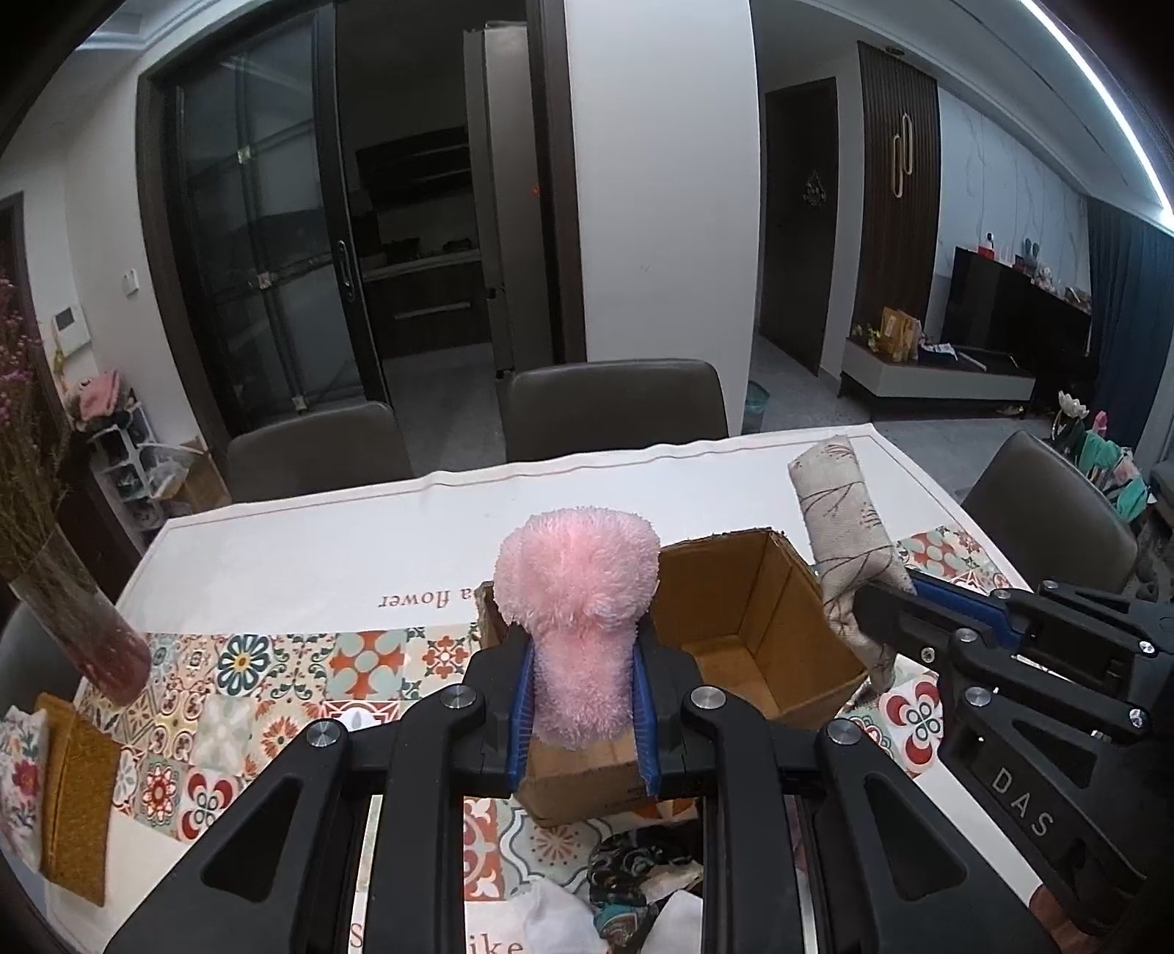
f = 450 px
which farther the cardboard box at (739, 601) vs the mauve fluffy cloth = the cardboard box
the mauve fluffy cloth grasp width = 3.1 cm
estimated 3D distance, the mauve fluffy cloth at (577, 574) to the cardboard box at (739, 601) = 34.1 cm
